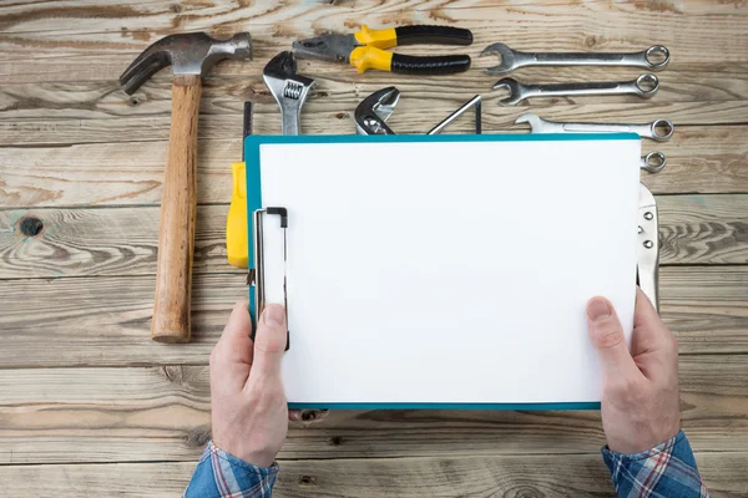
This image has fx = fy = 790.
(1) Please report the distance between the lens and the hammer. Give it in mm. A rough figure will do. Answer in JSON.
Solution: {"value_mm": 766}
(2) For this image, determine the depth of the open end wrench @ (572,59). Give it in mm. A rough figure will do. Answer in JSON.
Solution: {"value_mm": 792}
(3) If I'm looking through this camera, how far away is point (630,182)? Give it in mm. A rough figure will do. Answer in JSON.
Solution: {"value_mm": 653}
(4) Depth to point (141,167), please. Give it in mm. A rough figure will do. Answer in JSON.
Solution: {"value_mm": 800}
(5) Looking at this photo, what's the depth of point (90,326)? Give it in mm. A rough figure will do. Answer in JSON.
Solution: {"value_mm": 786}
(6) What is the distance between the camera and the screwdriver? Give it in mm. A rough figure will do. Answer in JSON.
Solution: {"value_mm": 713}
(7) What's the depth of the blank white paper in this frame? Give it in mm. A rough figure will do. Answer in JSON.
Solution: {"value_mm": 663}
(8) Is the pliers @ (389,37) farther from the camera than the clipboard, or is it the other way around? Answer in JSON.
Solution: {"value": "pliers"}
